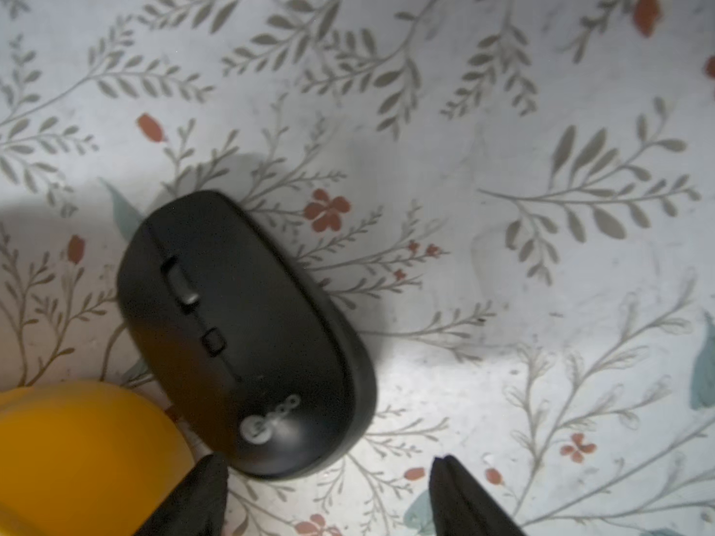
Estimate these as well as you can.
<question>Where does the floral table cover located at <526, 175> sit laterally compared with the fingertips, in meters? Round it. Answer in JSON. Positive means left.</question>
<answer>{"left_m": -0.06}</answer>
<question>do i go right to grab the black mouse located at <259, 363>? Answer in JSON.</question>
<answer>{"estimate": false}</answer>
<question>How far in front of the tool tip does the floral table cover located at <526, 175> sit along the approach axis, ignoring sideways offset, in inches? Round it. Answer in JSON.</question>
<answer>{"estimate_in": 2}</answer>
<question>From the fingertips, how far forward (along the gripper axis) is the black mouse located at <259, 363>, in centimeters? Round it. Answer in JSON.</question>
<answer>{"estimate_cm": 2}</answer>
